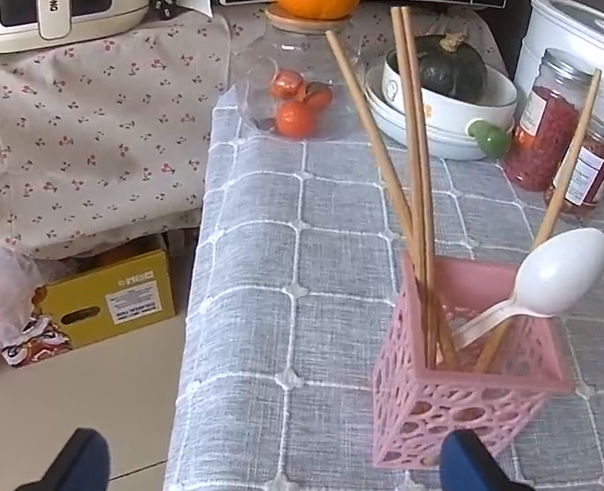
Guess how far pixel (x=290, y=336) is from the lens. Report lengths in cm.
30.0 cm
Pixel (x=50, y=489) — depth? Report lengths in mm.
74 mm
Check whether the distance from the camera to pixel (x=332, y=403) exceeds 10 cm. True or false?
true
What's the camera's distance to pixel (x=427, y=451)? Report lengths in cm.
22.8 cm
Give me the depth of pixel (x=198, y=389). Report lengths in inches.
11.2 in
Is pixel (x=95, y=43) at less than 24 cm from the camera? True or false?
false
